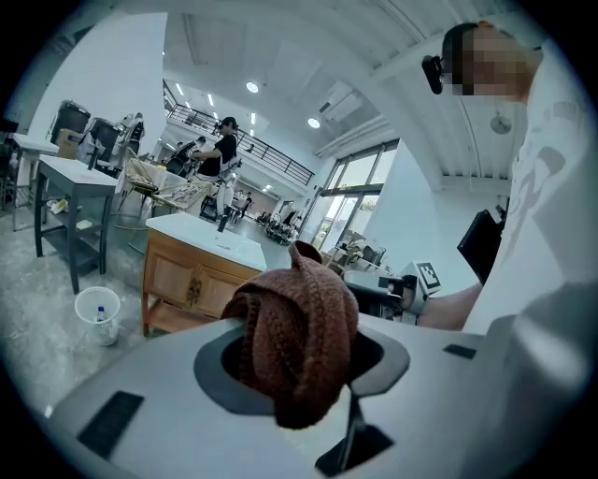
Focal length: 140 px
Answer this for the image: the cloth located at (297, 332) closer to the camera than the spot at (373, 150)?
yep
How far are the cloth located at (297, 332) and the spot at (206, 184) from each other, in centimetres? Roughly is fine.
Roughly 126 centimetres.
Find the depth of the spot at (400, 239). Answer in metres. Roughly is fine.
Roughly 2.06 metres from the viewpoint.
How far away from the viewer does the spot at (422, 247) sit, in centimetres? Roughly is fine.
The spot at (422, 247) sits about 169 centimetres away.
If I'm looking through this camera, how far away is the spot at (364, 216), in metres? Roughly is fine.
I'd say 3.37 metres.
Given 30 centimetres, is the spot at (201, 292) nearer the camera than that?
nope
